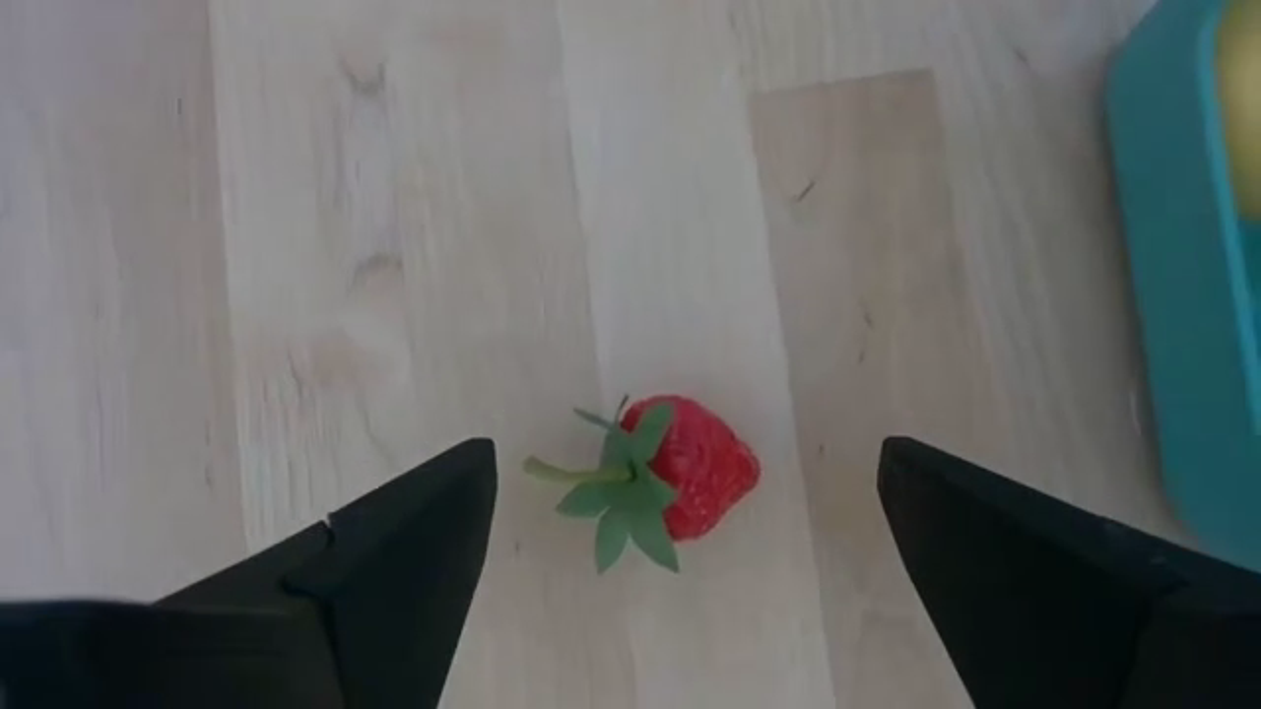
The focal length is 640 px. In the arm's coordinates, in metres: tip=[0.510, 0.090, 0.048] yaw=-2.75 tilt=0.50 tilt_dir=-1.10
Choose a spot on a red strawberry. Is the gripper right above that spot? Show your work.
Red strawberry: pixel (680, 469)
Going straight down, the gripper lands at: (691, 469)
Error right in the image ≈ -0.002 m
Error up in the image ≈ 0.001 m
Image right, in the arm's axes = (cos(yaw), sin(yaw)) = (cos(-2.75), sin(-2.75)) = (-0.924, -0.382)
Image up, in the arm's axes = (-sin(yaw), cos(yaw)) = (0.382, -0.924)
Move = error right × image right + error up × image up = -0.002 × (-0.924, -0.382) + 0.001 × (0.382, -0.924) = (0.002, 0.000) m
Goal = tip + move = (0.510, 0.090) + (0.002, 0.000) = (0.512, 0.090) m
Distance to move = √(0.002² + 0.000²) = 0.002 m
Lined up (within 0.02 m)? 0.002 < 0.02, so yes
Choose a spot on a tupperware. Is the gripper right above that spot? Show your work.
Tupperware: pixel (1183, 296)
Going straight down, the gripper lands at: (691, 469)
Error right in the image ≈ 0.104 m
Error up in the image ≈ 0.035 m
Image right, in the arm's axes = (cos(yaw), sin(yaw)) = (cos(-2.75), sin(-2.75)) = (-0.924, -0.382)
Image up, in the arm's axes = (-sin(yaw), cos(yaw)) = (0.382, -0.924)
Move = error right × image right + error up × image up = 0.104 × (-0.924, -0.382) + 0.035 × (0.382, -0.924) = (-0.083, -0.072) m
Goal = tip + move = (0.510, 0.090) + (-0.083, -0.072) = (0.427, 0.018) m
Distance to move = √((-0.083)² + (-0.072)²) = 0.110 m
Lined up (within 0.02 m)? 0.110 ≥ 0.02, so no
